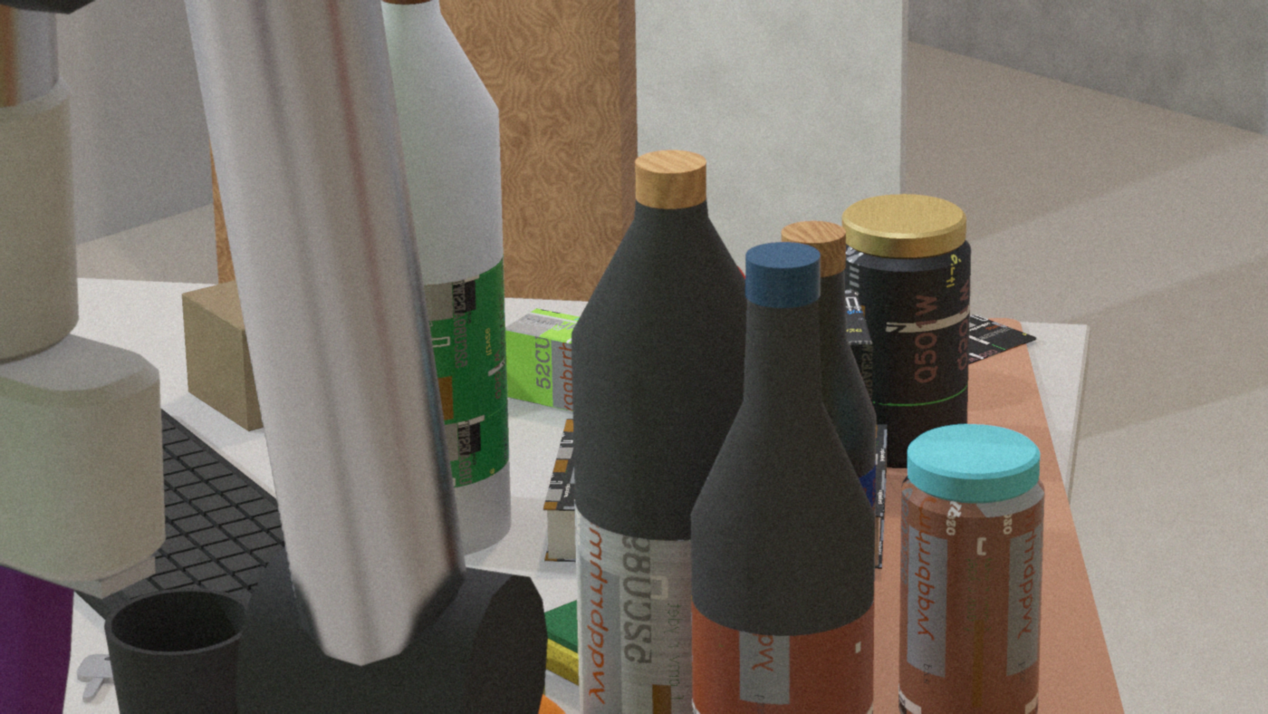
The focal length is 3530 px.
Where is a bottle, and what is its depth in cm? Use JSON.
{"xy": [650, 436], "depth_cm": 149.3}
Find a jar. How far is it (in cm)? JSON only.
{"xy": [971, 573], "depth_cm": 162.0}
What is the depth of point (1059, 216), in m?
4.70
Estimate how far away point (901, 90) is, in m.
3.71
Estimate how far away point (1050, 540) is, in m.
1.87
